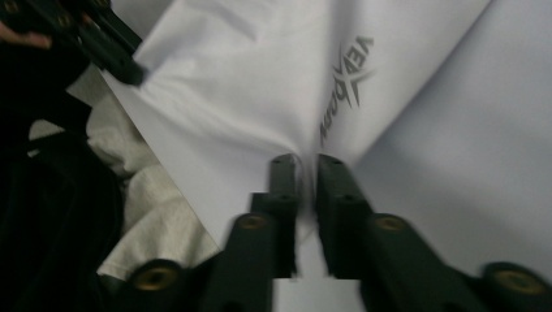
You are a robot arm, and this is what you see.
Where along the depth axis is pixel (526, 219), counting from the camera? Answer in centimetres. 11.2cm
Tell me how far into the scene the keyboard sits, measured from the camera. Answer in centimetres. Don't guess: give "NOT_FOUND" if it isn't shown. NOT_FOUND
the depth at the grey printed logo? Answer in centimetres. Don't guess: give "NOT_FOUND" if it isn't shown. 11.9cm
